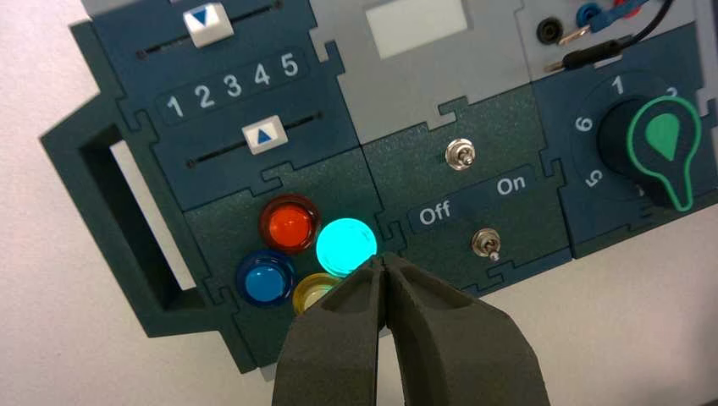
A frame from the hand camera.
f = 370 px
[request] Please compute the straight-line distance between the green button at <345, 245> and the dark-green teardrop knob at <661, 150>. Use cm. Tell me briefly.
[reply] Straight line: 17.3 cm.
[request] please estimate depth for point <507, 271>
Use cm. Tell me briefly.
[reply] I'd estimate 21.7 cm.
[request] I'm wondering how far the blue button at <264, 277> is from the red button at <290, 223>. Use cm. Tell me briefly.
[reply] Just about 3.2 cm.
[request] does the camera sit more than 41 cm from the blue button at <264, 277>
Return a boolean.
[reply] False
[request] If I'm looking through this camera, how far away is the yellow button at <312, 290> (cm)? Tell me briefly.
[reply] About 19.9 cm.
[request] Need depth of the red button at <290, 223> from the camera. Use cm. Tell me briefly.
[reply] Its depth is about 18.8 cm.
